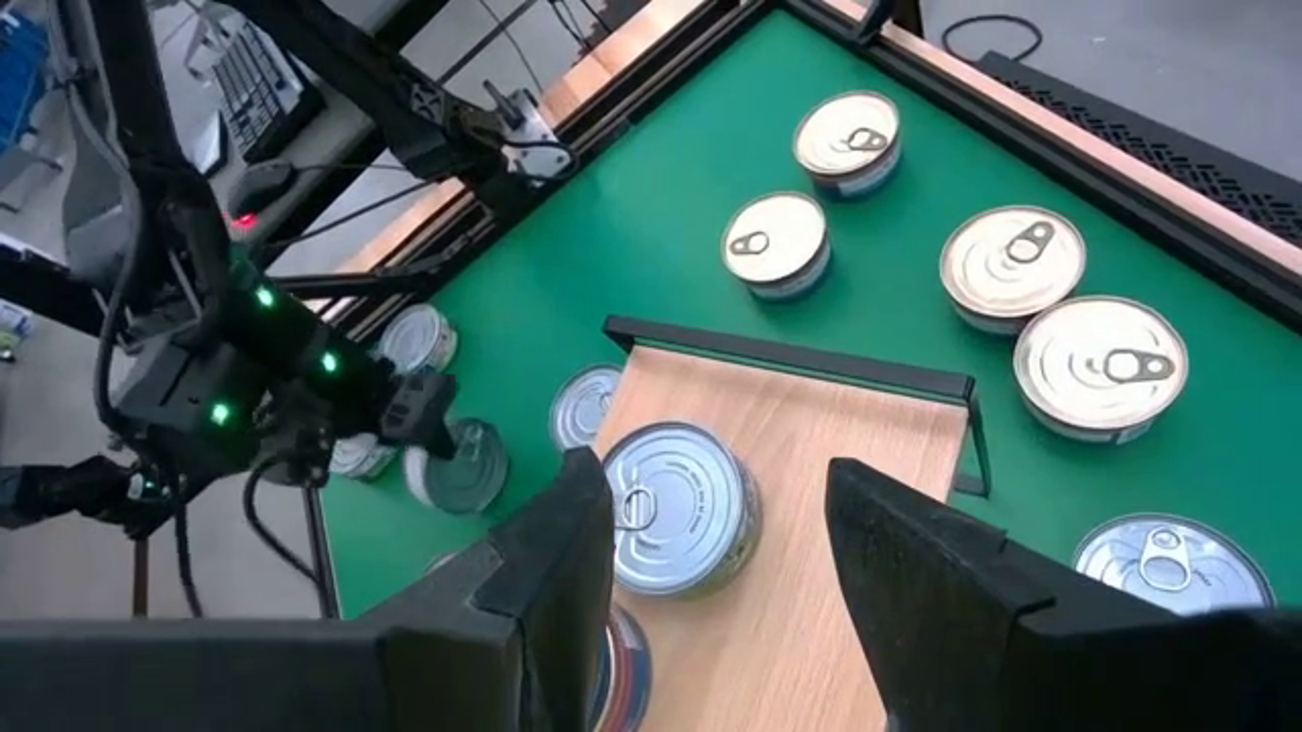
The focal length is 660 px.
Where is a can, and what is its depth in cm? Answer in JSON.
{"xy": [1101, 356], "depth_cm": 38.8}
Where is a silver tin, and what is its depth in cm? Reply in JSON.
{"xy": [1014, 251], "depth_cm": 44.1}
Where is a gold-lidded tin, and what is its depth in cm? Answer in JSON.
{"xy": [847, 145], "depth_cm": 54.1}
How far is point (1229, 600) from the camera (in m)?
0.324
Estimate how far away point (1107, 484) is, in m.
0.393
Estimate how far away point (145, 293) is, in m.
0.375
